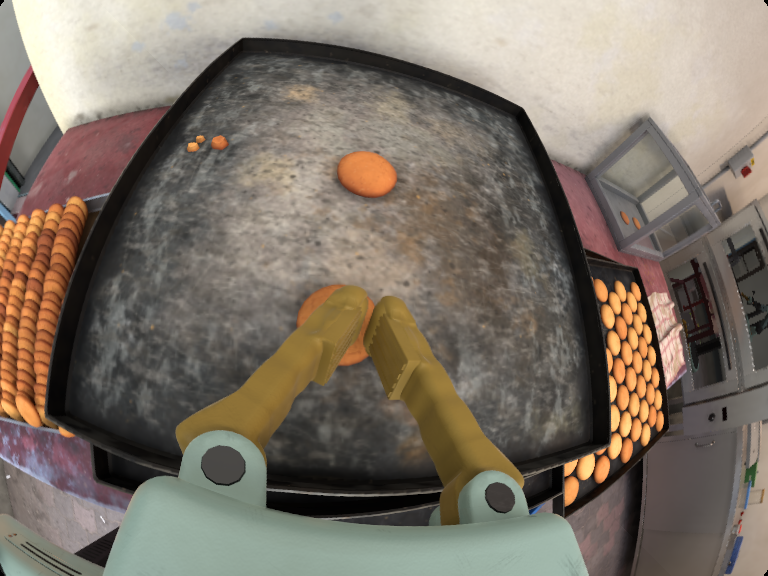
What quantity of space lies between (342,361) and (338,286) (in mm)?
43

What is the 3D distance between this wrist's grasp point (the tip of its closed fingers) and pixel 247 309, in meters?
0.072

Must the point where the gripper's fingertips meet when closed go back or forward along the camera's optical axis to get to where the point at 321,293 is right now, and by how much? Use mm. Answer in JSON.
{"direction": "forward", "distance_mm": 24}

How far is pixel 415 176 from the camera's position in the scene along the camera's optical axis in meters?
0.227

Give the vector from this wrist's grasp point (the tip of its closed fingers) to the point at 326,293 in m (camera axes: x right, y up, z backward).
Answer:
(-0.024, 0.010, -0.023)

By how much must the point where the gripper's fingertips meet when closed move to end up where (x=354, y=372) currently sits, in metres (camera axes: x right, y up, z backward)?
(-0.008, -0.034, -0.021)

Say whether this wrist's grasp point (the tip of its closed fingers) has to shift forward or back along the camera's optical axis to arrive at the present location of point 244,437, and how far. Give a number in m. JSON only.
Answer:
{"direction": "back", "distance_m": 0.084}

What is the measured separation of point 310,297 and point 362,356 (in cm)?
4.4

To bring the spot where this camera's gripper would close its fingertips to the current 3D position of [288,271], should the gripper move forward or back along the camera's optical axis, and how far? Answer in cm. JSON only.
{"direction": "forward", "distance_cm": 3.2}

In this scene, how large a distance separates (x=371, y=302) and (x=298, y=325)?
1.73 inches

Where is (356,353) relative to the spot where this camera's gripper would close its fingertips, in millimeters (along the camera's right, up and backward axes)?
(-6, -22, -16)

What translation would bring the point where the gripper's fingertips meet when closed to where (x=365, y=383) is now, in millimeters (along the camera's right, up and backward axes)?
(-2, -40, -20)

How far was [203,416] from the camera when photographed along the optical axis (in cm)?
5.3

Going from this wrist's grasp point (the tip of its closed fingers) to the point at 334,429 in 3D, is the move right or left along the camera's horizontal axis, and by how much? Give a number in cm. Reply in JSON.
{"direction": "left", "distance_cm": 1.8}

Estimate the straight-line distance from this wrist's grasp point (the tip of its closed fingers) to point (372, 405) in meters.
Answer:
0.055

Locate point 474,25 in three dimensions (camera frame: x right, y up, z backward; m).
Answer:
(0.152, 0.442, -0.323)

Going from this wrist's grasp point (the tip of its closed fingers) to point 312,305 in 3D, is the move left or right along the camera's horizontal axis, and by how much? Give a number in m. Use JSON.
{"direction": "left", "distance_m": 0.031}

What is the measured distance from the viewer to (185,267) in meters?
0.148

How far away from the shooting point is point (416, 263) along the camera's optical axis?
194mm

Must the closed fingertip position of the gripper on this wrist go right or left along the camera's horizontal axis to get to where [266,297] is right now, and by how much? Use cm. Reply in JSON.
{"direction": "left", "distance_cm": 6.0}
